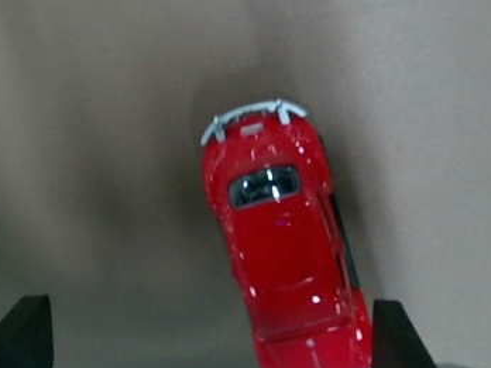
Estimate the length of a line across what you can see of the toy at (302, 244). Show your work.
Real size ≈ 3.9 cm
Endpoints: (232, 264), (343, 234)
Apparent size = sqrt((343 - 232)^2 + (264 - 234)^2) = 115 px
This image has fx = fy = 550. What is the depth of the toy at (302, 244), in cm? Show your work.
Depth = focal length * real size / apparent size = 550 * 3.9 / 115 = 18.7 cm
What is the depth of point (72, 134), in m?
0.215
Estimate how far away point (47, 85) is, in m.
0.212
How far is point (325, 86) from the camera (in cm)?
20.7
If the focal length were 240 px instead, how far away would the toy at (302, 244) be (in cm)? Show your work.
Depth = focal length * real size / apparent size = 240 * 3.9 / 115 = 8.1 cm
